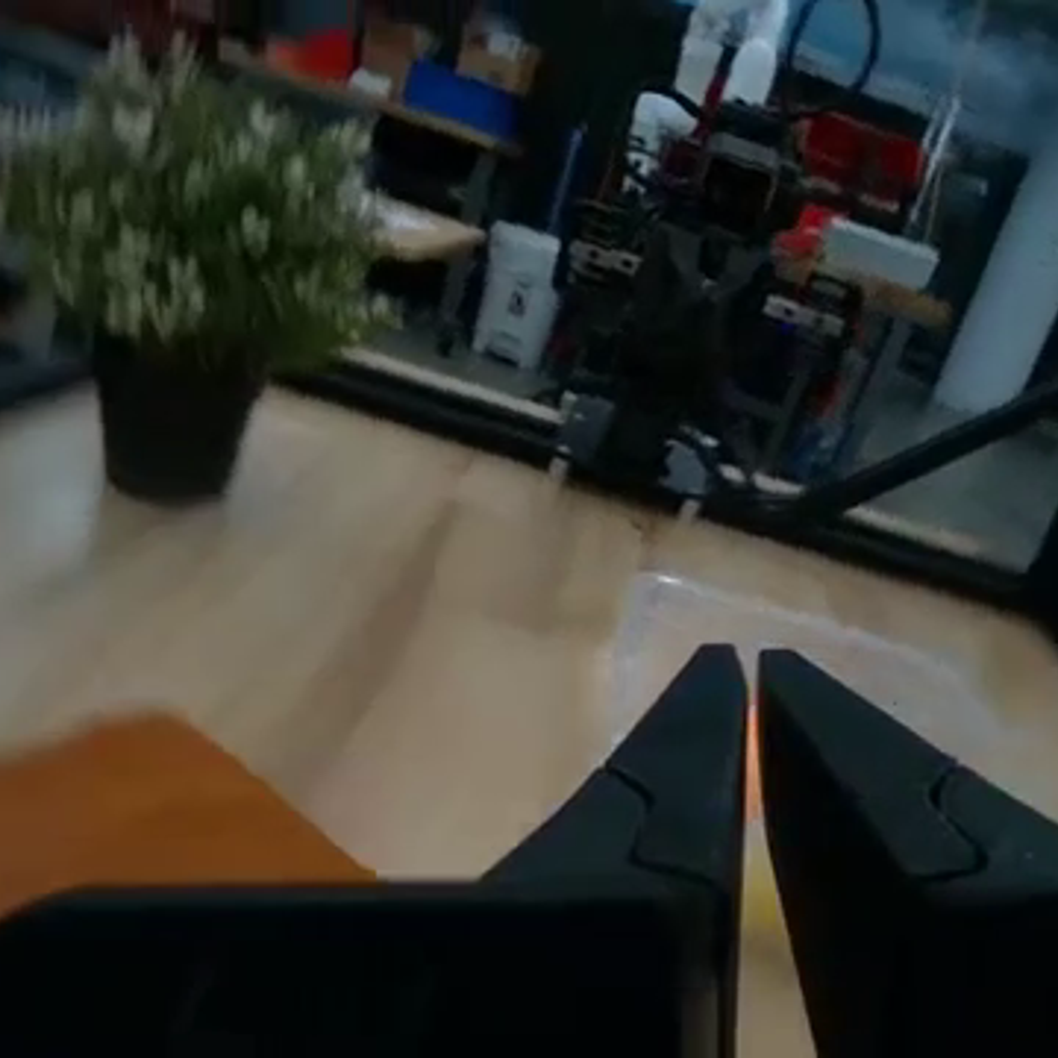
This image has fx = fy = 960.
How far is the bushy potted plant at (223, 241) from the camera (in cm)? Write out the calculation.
Real size ~ 15.2 cm
Opposite edges: (70, 316), (363, 173)
Size in the image = sqrt((363 - 70)**2 + (316 - 173)**2) = 326 px
Depth = focal length * real size / size in the image = 960 * 15.2 / 326 = 44.8 cm
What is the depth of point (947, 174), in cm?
484.4
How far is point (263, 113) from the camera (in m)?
0.452
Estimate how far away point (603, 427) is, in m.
0.762
